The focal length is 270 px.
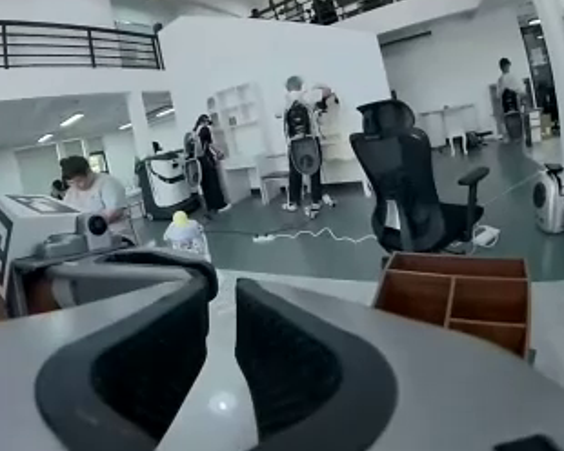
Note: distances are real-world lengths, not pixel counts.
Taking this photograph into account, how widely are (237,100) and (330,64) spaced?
1480 millimetres

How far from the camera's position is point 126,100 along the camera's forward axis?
3.80 meters

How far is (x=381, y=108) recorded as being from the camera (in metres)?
1.25

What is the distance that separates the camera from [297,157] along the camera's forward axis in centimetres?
327.4

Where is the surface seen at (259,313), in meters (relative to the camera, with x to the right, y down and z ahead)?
(-0.008, 0.032, 0.103)

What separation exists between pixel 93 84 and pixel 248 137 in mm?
2620

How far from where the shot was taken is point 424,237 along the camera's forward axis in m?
1.43

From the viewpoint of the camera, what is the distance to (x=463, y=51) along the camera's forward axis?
3.96m

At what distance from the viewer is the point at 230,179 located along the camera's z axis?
164.02 inches

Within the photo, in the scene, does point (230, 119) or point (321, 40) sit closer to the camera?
point (321, 40)

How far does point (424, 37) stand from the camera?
13.352ft

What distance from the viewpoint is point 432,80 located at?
435.3 centimetres

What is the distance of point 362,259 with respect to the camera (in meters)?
2.29

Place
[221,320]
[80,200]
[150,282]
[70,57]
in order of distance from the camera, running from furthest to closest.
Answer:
[70,57]
[80,200]
[221,320]
[150,282]

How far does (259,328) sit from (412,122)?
1371mm

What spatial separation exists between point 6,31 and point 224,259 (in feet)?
14.05

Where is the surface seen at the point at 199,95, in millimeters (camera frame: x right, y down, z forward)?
(-1317, -2102, 3985)

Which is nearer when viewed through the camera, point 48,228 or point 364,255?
point 48,228

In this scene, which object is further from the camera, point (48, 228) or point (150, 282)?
point (48, 228)

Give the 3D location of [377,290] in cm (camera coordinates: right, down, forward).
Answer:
(13.2, 9.2, 39.8)

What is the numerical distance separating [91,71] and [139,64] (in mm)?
981

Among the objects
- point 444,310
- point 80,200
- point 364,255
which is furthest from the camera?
point 364,255

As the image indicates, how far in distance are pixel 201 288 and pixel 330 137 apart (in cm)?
377.8
